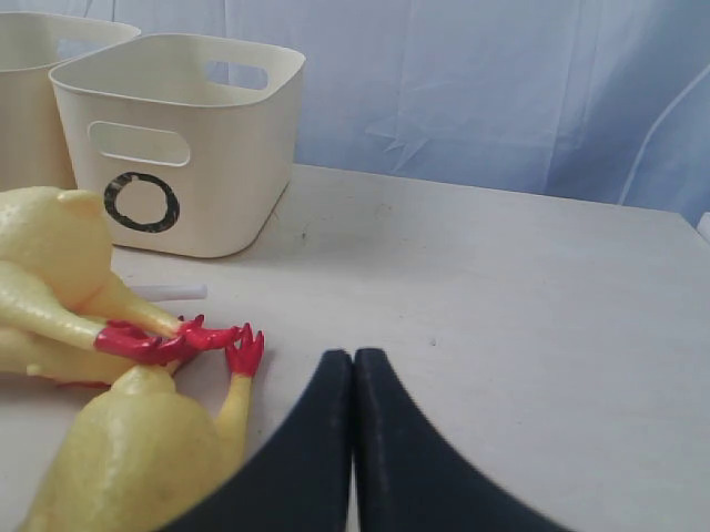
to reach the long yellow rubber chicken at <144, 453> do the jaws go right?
Nope.
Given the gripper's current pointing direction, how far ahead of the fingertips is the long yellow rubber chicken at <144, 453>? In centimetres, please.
8.5cm.
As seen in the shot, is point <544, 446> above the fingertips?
Nope.
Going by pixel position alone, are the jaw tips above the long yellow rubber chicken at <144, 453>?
Yep.
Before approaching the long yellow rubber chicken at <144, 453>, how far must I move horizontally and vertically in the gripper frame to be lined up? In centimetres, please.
Left 8.6cm / down 9.1cm.
